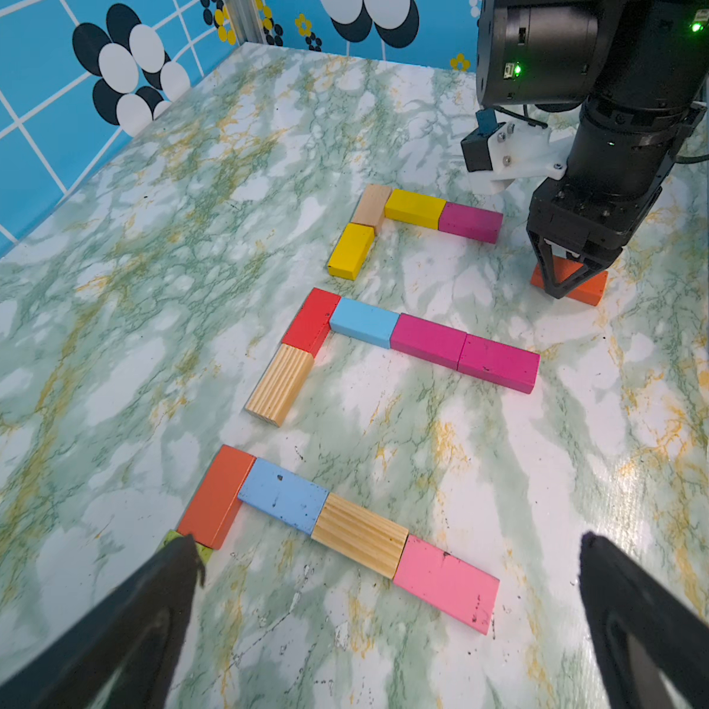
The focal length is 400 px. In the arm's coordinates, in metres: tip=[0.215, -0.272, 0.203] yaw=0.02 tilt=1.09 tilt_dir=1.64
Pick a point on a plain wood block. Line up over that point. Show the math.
Plain wood block: at (351, 530)
Going straight down, the gripper lands at: (405, 604)
Error right in the image ≈ -0.034 m
Error up in the image ≈ 0.039 m
Image right, in the arm's axes = (cos(yaw), sin(yaw)) = (cos(0.02), sin(0.02)) = (1.000, 0.020)
Image up, in the arm's axes = (-sin(yaw), cos(yaw)) = (-0.020, 1.000)
Move = error right × image right + error up × image up = -0.034 × (1.000, 0.020) + 0.039 × (-0.020, 1.000) = (-0.035, 0.038) m
Goal = tip + move = (0.215, -0.272) + (-0.035, 0.038) = (0.180, -0.234) m
Length of the move = √((-0.035)² + 0.038²) = 0.052 m
Lined up to begin with (within 0.02 m)? 0.052 ≥ 0.02, so no
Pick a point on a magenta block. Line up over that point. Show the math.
Magenta block: at (504, 365)
Going straight down, the gripper lands at: (405, 604)
Error right in the image ≈ 0.085 m
Error up in the image ≈ 0.149 m
Image right, in the arm's axes = (cos(yaw), sin(yaw)) = (cos(0.02), sin(0.02)) = (1.000, 0.020)
Image up, in the arm's axes = (-sin(yaw), cos(yaw)) = (-0.020, 1.000)
Move = error right × image right + error up × image up = 0.085 × (1.000, 0.020) + 0.149 × (-0.020, 1.000) = (0.082, 0.151) m
Goal = tip + move = (0.215, -0.272) + (0.082, 0.151) = (0.297, -0.121) m
Length of the move = √(0.082² + 0.151²) = 0.172 m
Lined up to begin with (within 0.02 m)? 0.172 ≥ 0.02, so no
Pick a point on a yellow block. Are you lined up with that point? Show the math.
Yellow block: at (358, 234)
Going straight down, the gripper lands at: (405, 604)
Error right in the image ≈ -0.035 m
Error up in the image ≈ 0.296 m
Image right, in the arm's axes = (cos(yaw), sin(yaw)) = (cos(0.02), sin(0.02)) = (1.000, 0.020)
Image up, in the arm's axes = (-sin(yaw), cos(yaw)) = (-0.020, 1.000)
Move = error right × image right + error up × image up = -0.035 × (1.000, 0.020) + 0.296 × (-0.020, 1.000) = (-0.041, 0.295) m
Goal = tip + move = (0.215, -0.272) + (-0.041, 0.295) = (0.174, 0.023) m
Length of the move = √((-0.041)² + 0.295²) = 0.298 m
Lined up (within 0.02 m)? 0.298 ≥ 0.02, so no
